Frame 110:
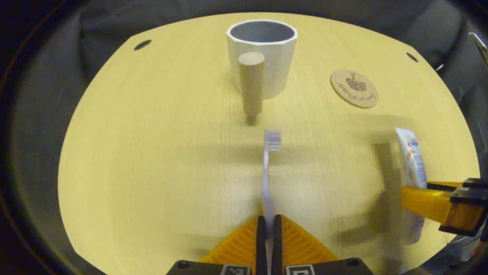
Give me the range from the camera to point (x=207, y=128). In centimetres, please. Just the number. 23.3
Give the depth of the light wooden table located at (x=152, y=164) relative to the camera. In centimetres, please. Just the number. 21.3
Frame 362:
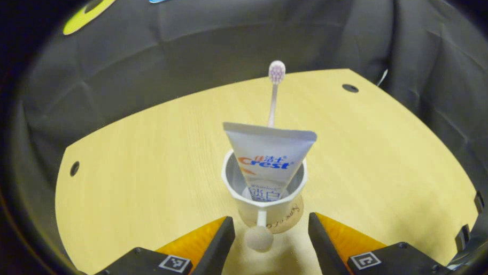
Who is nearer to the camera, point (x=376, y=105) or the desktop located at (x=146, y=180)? desktop located at (x=146, y=180)
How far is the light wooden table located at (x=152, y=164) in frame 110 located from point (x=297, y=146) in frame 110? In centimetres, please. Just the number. 20.1
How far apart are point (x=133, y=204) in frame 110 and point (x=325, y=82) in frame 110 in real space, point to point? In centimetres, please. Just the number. 38.0
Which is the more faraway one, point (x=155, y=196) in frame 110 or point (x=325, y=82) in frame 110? point (x=325, y=82) in frame 110
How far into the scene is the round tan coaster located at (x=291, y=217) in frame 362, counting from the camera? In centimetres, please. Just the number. 20.3
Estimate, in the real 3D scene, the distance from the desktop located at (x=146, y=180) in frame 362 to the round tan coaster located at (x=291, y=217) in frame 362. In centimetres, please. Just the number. 26.5
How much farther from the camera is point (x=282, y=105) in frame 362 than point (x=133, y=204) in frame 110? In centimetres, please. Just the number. 21.4
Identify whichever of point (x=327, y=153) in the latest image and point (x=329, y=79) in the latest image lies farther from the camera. point (x=329, y=79) in the latest image
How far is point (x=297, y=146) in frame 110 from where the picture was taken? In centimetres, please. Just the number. 21.3
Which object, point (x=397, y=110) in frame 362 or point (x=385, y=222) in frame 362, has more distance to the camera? point (x=397, y=110) in frame 362
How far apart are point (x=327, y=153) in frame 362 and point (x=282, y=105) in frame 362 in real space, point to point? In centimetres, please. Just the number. 17.8
